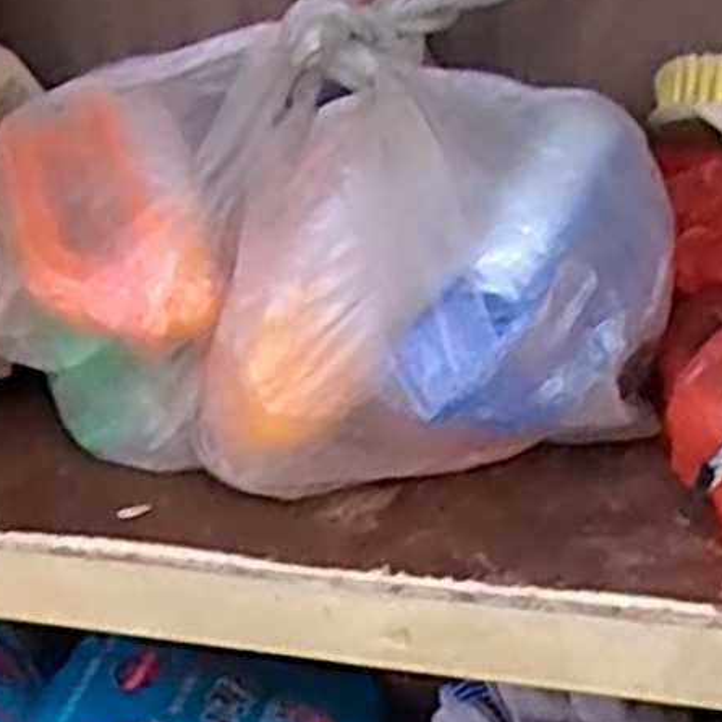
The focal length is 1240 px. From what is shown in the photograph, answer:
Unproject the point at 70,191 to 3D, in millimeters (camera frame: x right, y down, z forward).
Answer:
(-105, -61, 451)

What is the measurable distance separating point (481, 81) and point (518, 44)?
11.2 centimetres

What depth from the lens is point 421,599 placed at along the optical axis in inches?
15.46

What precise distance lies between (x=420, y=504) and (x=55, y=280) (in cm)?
14.6

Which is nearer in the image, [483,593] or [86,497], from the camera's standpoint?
[483,593]

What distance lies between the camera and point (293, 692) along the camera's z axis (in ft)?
2.208

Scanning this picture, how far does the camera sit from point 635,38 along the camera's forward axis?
0.543 metres

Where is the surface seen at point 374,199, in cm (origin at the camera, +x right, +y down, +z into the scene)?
(0.4, -5.3, 41.6)

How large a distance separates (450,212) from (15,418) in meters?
0.205

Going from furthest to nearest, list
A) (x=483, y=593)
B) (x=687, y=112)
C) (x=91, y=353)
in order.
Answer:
(x=687, y=112), (x=91, y=353), (x=483, y=593)

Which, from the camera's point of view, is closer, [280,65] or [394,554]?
[394,554]

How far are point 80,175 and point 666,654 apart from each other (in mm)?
260

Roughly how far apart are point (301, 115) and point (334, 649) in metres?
0.196

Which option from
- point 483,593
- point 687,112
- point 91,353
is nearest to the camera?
point 483,593

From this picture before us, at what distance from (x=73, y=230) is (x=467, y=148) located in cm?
13.9

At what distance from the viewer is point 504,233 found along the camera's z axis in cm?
40.0

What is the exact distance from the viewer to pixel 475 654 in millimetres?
397

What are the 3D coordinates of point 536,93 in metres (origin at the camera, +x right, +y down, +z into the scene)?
(0.061, -0.093, 0.442)

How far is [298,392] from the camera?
40.3 centimetres

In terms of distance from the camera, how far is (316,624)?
0.408 metres

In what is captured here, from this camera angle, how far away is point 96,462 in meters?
0.465

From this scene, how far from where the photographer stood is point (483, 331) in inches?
15.14

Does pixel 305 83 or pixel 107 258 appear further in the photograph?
pixel 305 83
